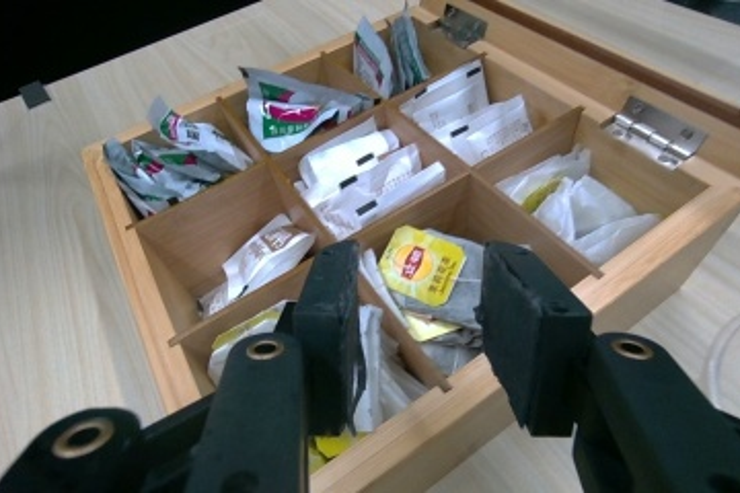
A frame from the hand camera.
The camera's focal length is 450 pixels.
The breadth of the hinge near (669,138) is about 0.02 meters.
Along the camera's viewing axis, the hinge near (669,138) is 0.20 meters out.
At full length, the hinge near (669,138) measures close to 0.04 meters.
